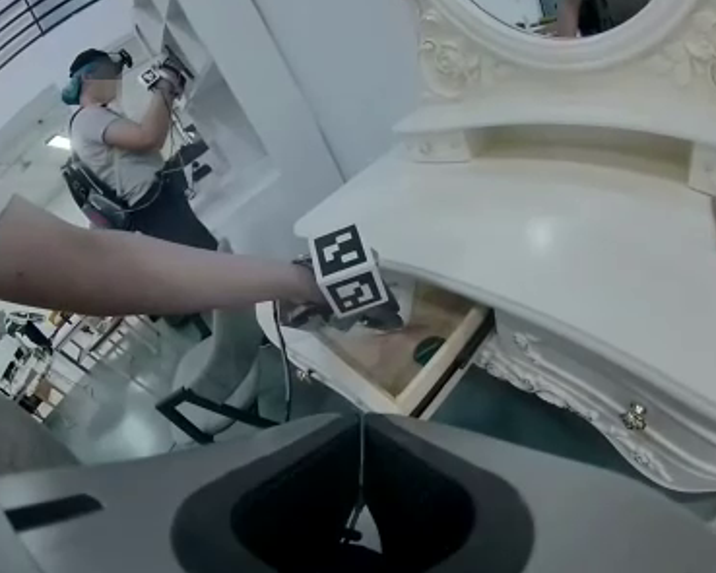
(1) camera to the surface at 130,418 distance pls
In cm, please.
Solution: About 176.1 cm.
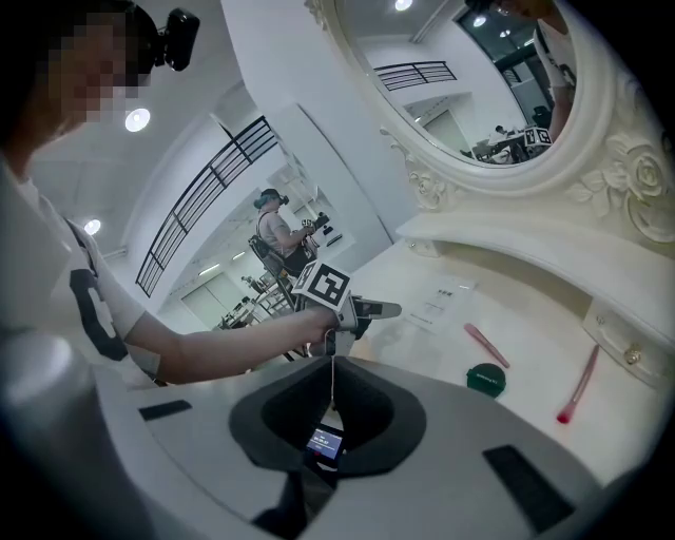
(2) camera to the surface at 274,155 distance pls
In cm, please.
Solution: About 259.7 cm.
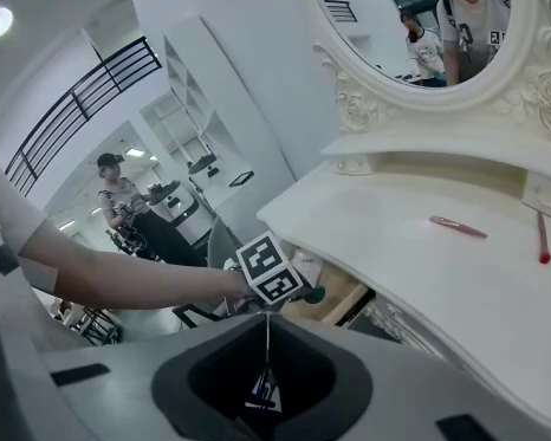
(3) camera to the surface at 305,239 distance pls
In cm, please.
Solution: About 42.1 cm.
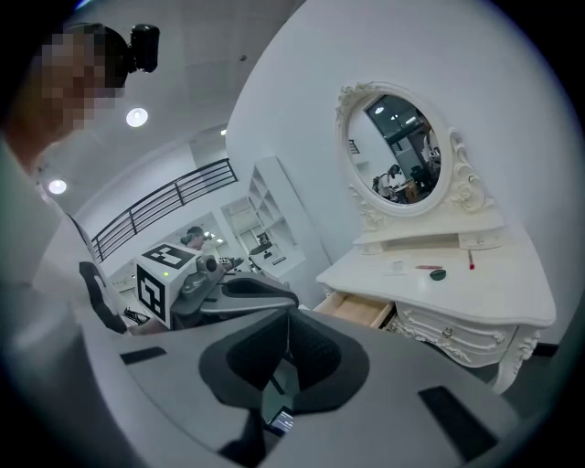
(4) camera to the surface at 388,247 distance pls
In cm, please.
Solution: About 69.7 cm.
